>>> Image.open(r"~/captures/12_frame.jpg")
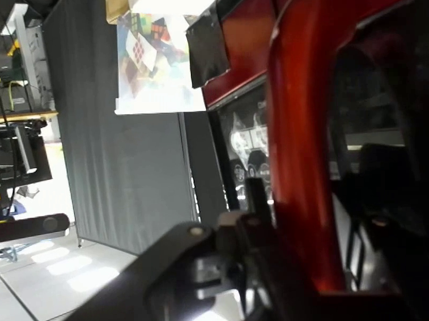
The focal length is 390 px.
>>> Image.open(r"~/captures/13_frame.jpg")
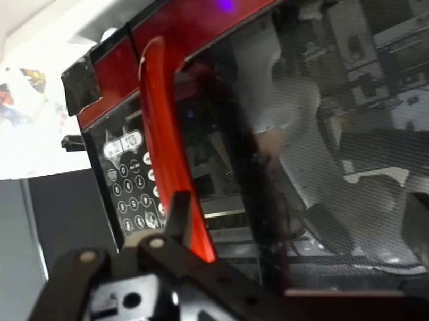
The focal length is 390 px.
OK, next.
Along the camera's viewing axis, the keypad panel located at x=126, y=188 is 12.6 inches out.
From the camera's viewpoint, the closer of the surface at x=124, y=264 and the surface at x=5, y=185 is the surface at x=124, y=264.
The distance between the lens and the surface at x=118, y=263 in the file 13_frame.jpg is 4.5 inches.
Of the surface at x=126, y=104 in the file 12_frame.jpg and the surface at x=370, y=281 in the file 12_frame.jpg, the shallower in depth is the surface at x=370, y=281 in the file 12_frame.jpg.
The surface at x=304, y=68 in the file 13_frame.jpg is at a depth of 8.1 inches.
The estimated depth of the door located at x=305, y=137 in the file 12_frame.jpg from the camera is 5.2 inches.
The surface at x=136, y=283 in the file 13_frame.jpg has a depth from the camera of 4.5 inches.
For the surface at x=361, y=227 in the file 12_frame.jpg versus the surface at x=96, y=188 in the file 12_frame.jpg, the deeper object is the surface at x=96, y=188 in the file 12_frame.jpg.
